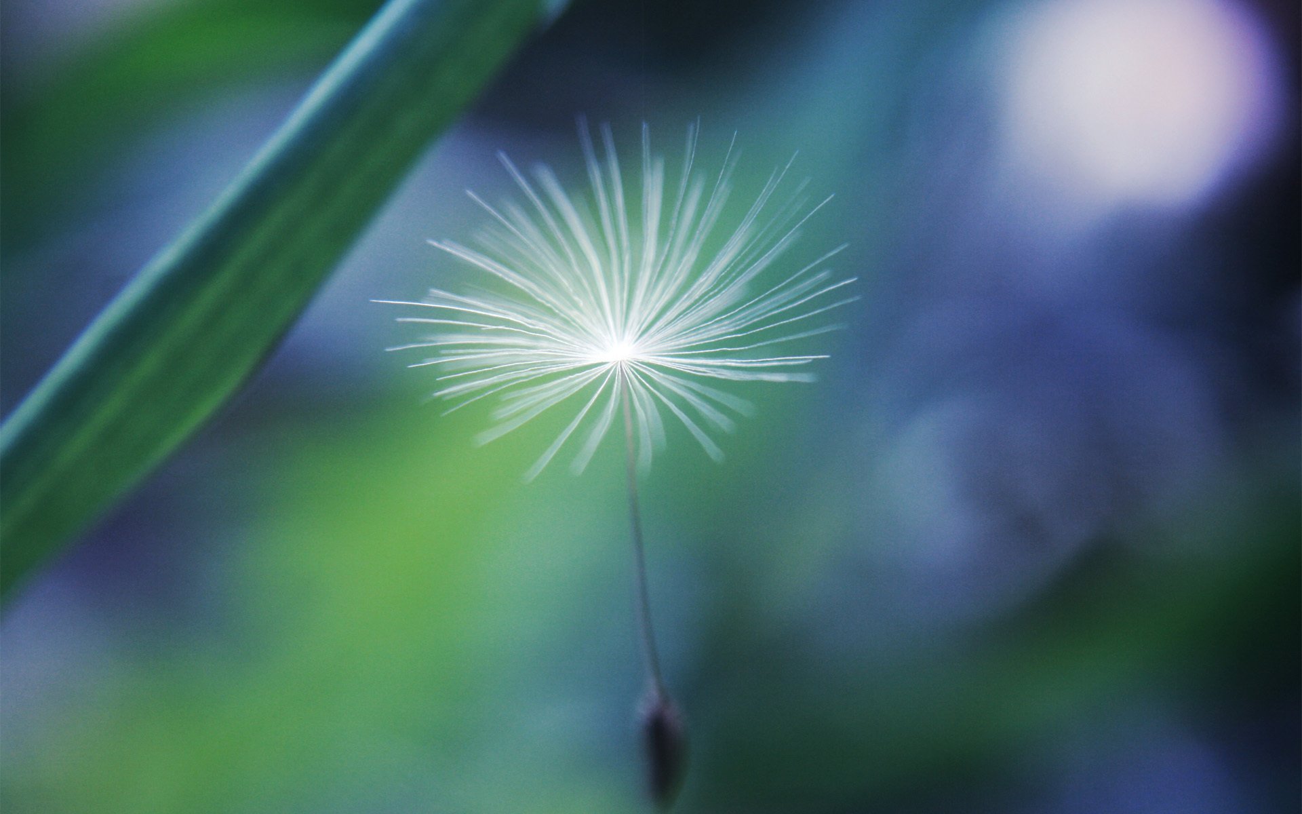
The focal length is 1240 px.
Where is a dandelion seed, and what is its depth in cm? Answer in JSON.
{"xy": [630, 331], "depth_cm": 3.3}
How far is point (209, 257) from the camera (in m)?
0.024
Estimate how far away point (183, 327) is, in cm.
2.5
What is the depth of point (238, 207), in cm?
2.4
